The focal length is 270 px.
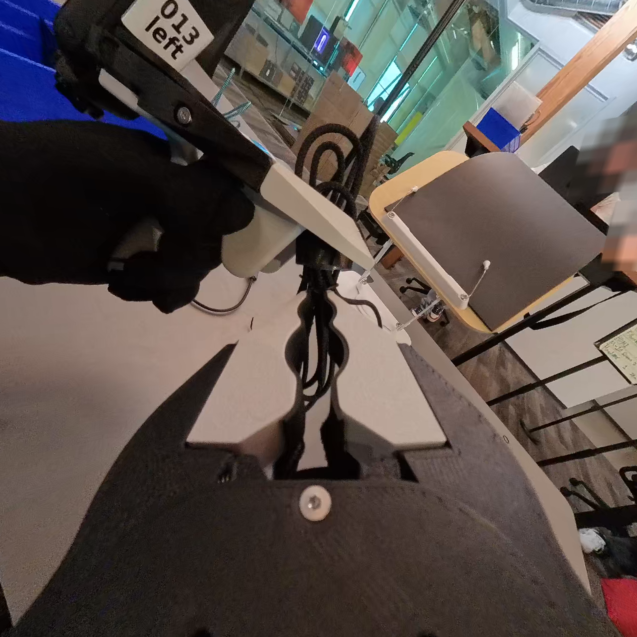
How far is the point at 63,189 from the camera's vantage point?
4.64 inches

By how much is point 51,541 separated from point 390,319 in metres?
0.587

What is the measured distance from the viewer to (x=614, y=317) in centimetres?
318.4

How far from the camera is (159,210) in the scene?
12.6cm

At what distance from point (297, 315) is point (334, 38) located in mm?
6661

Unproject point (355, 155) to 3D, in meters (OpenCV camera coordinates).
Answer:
(0.019, -0.082, 0.135)

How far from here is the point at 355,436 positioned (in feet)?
0.228

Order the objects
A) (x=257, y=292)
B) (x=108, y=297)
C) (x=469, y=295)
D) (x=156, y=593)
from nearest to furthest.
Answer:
(x=156, y=593) < (x=108, y=297) < (x=257, y=292) < (x=469, y=295)

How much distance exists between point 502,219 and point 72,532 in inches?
26.44

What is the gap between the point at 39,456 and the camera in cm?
18.1

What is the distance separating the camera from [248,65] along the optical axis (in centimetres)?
421.2

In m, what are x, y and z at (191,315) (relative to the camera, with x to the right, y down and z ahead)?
(-0.152, -0.003, 0.319)

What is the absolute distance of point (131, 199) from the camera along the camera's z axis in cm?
12.5

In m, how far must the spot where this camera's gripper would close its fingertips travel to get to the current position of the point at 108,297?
0.245

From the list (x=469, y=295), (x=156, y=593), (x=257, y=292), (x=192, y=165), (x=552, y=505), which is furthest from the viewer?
(x=552, y=505)

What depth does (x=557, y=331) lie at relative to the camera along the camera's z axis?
360.8 cm

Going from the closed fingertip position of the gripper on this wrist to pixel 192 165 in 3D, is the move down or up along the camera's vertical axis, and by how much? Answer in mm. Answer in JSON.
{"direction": "up", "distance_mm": 55}

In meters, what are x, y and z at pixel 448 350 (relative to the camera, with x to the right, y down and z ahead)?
(1.310, 0.319, 2.688)

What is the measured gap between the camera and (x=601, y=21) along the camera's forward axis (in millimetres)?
2553

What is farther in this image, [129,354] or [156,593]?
[129,354]

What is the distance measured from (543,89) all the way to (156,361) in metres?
3.084

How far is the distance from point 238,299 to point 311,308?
0.282m

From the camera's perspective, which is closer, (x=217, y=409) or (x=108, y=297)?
(x=217, y=409)

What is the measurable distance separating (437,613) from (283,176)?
13.2 cm

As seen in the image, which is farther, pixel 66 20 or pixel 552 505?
pixel 552 505

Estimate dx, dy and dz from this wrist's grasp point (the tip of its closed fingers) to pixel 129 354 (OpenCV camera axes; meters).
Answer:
(-0.179, 0.049, 0.100)

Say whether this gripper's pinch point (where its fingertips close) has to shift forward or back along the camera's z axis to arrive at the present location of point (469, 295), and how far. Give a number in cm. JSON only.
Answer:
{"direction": "forward", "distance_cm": 29.3}
